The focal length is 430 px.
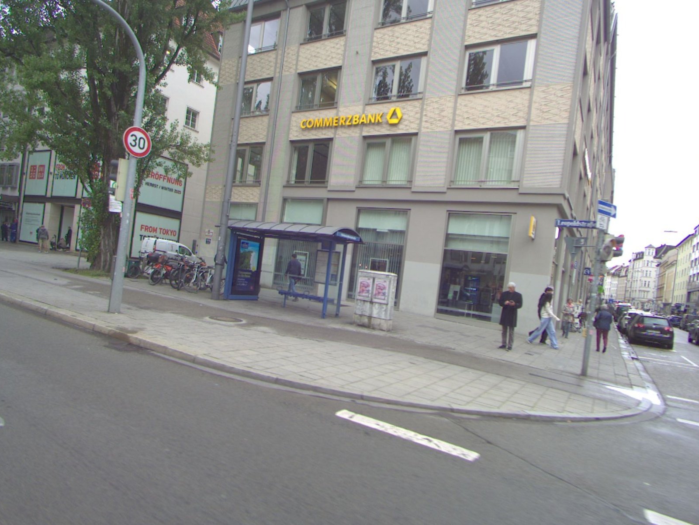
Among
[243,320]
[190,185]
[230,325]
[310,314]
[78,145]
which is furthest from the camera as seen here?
[190,185]

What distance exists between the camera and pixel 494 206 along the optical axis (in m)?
16.6

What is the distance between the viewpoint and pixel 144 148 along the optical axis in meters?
9.07

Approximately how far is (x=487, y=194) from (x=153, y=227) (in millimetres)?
24525

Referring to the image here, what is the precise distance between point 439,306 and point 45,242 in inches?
1043

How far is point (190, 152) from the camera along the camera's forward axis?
63.3 ft

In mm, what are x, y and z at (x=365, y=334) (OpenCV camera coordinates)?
(421, 1769, 10961)

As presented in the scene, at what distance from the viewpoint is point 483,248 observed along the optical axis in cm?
1751

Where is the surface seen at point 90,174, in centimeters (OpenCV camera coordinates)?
(-1082, -353, 1808)

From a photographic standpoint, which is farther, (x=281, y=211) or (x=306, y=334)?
(x=281, y=211)

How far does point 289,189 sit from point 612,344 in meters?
15.9

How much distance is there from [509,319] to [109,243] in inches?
589

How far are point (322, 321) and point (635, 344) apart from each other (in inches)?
666

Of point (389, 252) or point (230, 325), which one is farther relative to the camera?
point (389, 252)

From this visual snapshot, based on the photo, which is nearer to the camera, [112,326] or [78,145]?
[112,326]

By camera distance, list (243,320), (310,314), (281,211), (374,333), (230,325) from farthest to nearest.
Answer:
(281,211)
(310,314)
(374,333)
(243,320)
(230,325)

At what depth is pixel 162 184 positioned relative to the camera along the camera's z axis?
31681 millimetres

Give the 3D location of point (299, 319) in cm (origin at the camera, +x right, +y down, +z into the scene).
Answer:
(-141, 153, 1200)

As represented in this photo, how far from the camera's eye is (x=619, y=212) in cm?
977

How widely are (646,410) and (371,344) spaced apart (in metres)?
5.08

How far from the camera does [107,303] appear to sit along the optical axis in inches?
404

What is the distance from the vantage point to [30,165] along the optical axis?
3625 centimetres

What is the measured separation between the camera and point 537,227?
15.8 m
